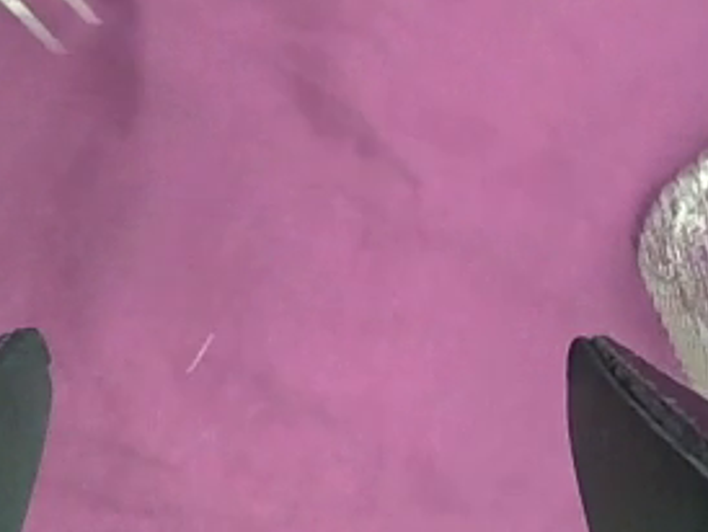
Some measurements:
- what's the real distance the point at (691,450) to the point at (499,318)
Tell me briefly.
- Straight line: 26.2 cm.
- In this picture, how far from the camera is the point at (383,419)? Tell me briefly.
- Around 36.1 cm.
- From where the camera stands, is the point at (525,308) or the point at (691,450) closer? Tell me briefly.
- the point at (691,450)
